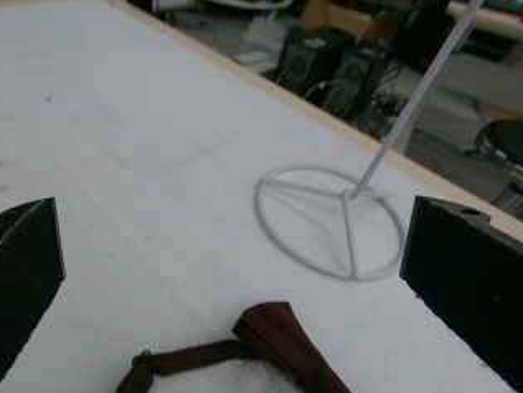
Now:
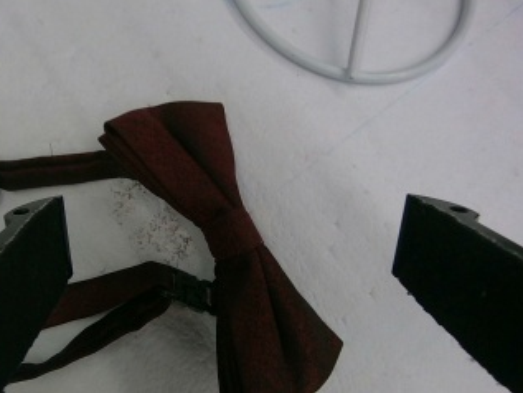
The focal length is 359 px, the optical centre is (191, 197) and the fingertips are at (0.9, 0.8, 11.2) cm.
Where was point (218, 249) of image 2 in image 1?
out of view
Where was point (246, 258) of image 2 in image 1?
out of view
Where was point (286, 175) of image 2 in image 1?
[339, 346]
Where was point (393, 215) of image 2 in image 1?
[417, 367]
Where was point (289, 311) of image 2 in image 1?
out of view
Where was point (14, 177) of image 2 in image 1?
[170, 365]
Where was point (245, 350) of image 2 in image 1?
out of view
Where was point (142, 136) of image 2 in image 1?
[260, 325]
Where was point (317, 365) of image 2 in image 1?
out of view
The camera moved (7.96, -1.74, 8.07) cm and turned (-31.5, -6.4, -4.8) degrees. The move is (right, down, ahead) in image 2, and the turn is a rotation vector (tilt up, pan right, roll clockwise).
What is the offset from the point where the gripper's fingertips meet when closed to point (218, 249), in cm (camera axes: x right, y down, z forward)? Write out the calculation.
In image 1: out of view, so can't triangulate
Depth by eye ≈ 13.3 cm
Right of the camera = (x - centre x) × depth / focal length = (218 - 191) × 13.3 / 359 = 1.0 cm
Down from the camera = (y - centre y) × depth / focal length = (249 - 197) × 13.3 / 359 = 1.9 cm
Offset = (right, down, depth) - fingertips = (1.0, 1.9, 13.3) - (0.9, 0.8, 11.2) = (0.1, 1.1, 2.1) cm
Between the fingers? no
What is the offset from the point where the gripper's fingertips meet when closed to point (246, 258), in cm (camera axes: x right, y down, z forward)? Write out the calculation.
In image 1: out of view, so can't triangulate
Depth by eye ≈ 13.0 cm
Right of the camera = (x - centre x) × depth / focal length = (246 - 191) × 13.0 / 359 = 2.0 cm
Down from the camera = (y - centre y) × depth / focal length = (258 - 197) × 13.0 / 359 = 2.2 cm
Offset = (right, down, depth) - fingertips = (2.0, 2.2, 13.0) - (0.9, 0.8, 11.2) = (1.1, 1.4, 1.8) cm
Between the fingers? no
